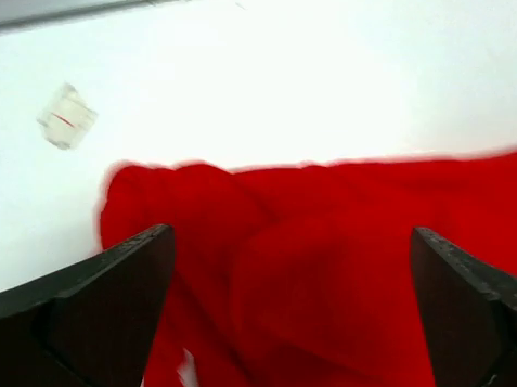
Prompt: Say the depth of the red cloth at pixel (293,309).
Response: 22.1 centimeters

